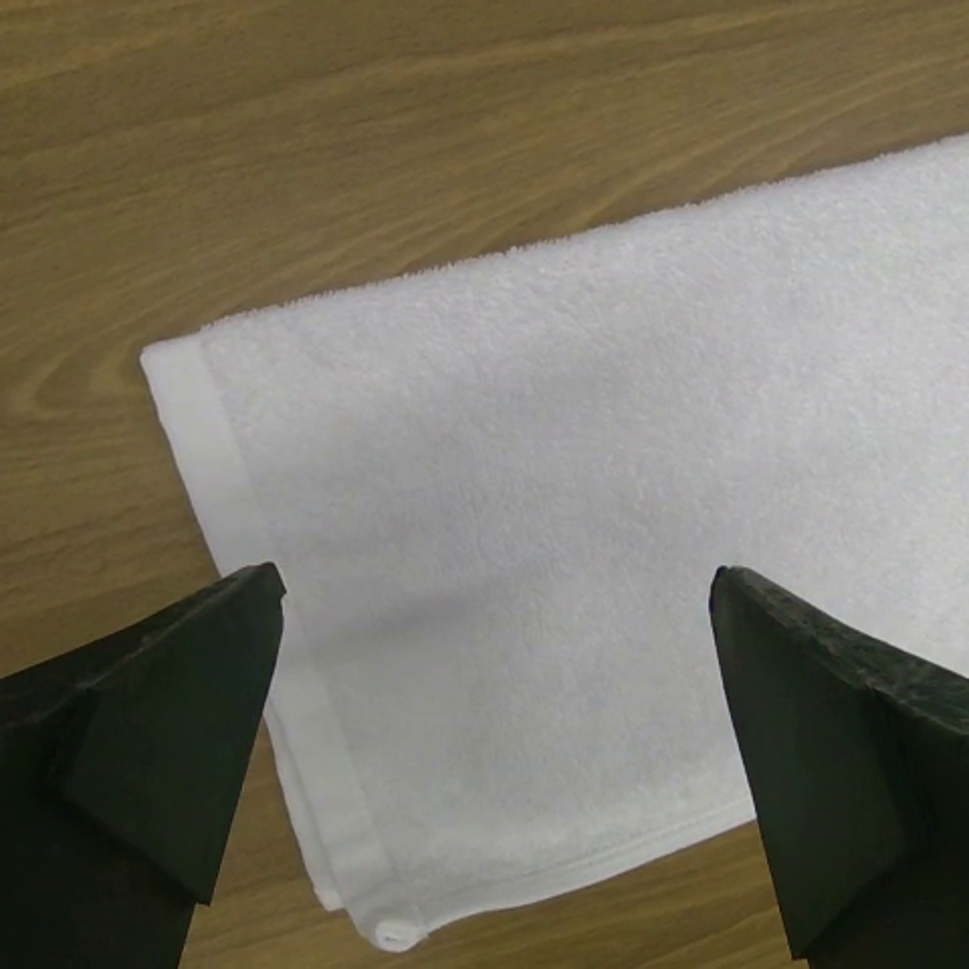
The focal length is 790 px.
**Question:** What is the distance between the camera and the white towel at <873, 382>? I need it in millimeters. Leave out the unit.
**Answer:** 237

**Question:** I need to center on the white towel at <873, 382>. Shift left or right?
**Answer:** right

